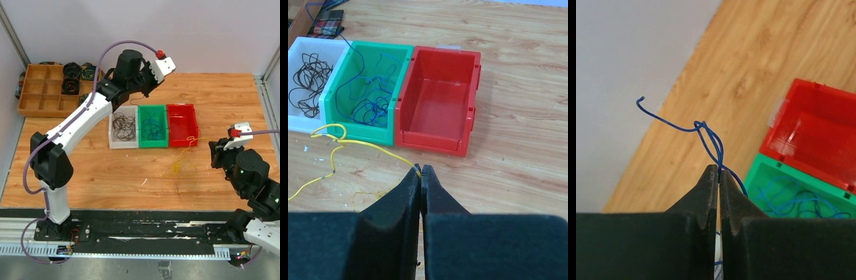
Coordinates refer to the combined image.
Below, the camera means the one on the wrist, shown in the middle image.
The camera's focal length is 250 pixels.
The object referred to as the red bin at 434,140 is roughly 18.2 centimeters long.
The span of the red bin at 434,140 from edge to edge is 12.1 centimeters.
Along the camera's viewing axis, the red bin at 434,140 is 40.1 centimeters out.
